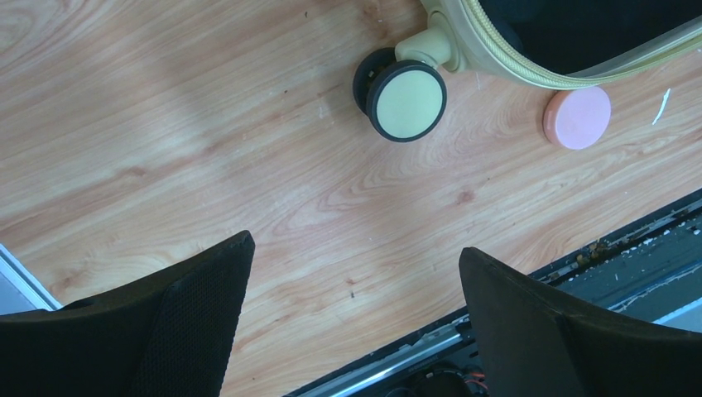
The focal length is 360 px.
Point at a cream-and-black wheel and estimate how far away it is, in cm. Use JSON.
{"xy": [398, 87], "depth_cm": 22.7}
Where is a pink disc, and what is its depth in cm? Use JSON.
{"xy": [579, 109], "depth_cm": 30.1}
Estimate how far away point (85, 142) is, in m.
0.252
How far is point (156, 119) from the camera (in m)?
0.256
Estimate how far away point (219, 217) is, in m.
0.289
